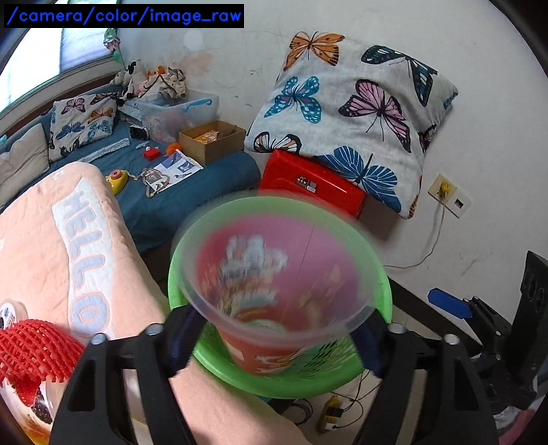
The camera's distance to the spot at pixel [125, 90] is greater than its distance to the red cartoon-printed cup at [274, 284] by 91.3 cm.
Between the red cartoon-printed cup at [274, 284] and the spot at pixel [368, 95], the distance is 52.3 cm.
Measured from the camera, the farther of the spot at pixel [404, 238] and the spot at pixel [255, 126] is the spot at pixel [404, 238].
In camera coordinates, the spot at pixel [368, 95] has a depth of 40.7 cm.
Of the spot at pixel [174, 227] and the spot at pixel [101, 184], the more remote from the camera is the spot at pixel [174, 227].
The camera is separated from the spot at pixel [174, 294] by 18.9 cm.
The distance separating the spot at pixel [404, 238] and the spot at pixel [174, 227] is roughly 88.6 cm.
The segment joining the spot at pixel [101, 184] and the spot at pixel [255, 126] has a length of 50.5 cm.
